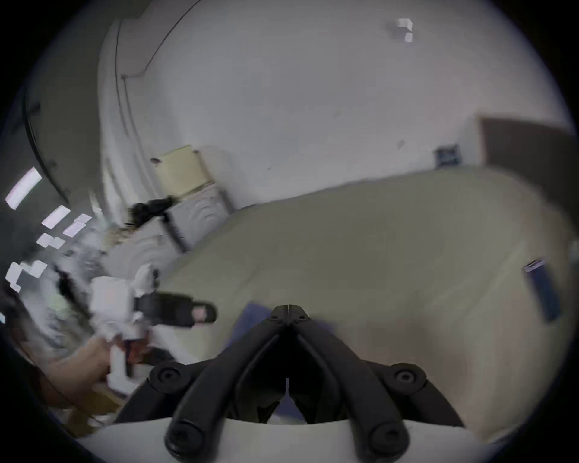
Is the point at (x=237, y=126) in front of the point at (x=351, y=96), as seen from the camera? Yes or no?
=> No
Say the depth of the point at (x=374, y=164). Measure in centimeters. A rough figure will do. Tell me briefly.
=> Maybe 98 cm.
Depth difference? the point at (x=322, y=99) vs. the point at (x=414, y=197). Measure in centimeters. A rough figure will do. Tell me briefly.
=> Roughly 32 cm farther from the camera.
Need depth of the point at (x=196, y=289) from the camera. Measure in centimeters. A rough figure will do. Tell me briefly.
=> Looks like 59 cm.
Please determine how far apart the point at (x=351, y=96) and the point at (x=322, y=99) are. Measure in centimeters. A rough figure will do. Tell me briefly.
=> 19 cm
